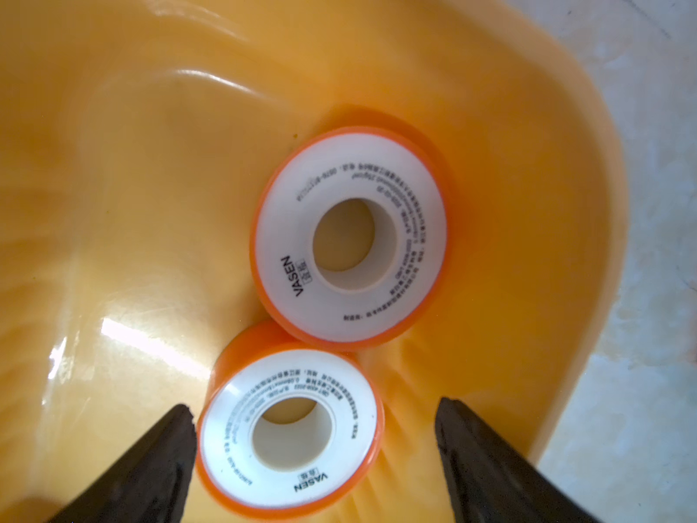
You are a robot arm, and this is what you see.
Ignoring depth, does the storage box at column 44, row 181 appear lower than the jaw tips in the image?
No.
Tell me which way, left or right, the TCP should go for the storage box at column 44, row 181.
Relative to my fingers, the storage box at column 44, row 181 is on my left.
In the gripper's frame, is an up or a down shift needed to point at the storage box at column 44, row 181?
In gripper coordinates, pointing straight at the storage box at column 44, row 181 requires the gripper to move up.
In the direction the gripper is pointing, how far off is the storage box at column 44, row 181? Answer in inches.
Depth-wise, along the approach, the storage box at column 44, row 181 lies in front of the fingers by 1.3 in.
